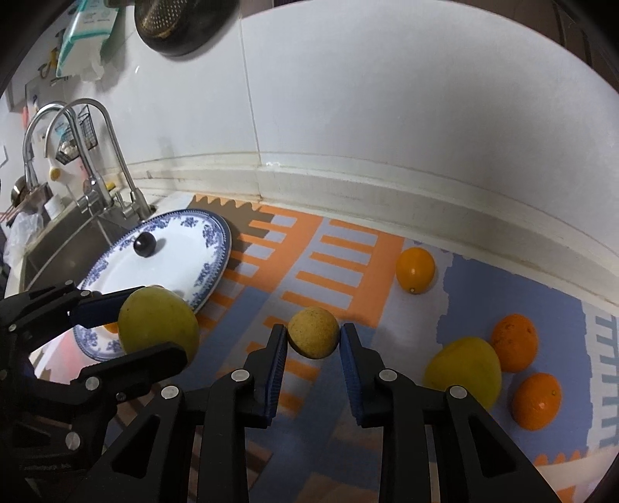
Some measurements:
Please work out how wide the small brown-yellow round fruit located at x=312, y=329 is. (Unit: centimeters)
2.5 centimeters
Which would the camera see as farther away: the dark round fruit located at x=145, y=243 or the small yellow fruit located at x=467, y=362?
The dark round fruit
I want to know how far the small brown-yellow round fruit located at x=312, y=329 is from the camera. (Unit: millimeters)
111 millimeters
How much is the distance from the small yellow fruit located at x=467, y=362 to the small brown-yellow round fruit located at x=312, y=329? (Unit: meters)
0.080 meters
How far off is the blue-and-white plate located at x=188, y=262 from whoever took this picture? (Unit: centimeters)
21.9 centimeters
